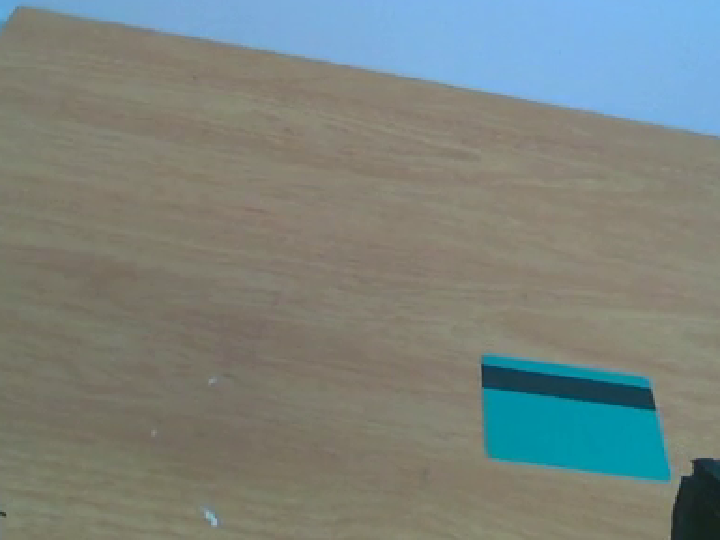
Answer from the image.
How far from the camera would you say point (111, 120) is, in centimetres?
41.5 centimetres
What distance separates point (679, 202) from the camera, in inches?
17.8 inches
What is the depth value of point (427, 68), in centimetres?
48.3 centimetres
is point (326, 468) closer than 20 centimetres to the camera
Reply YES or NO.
NO
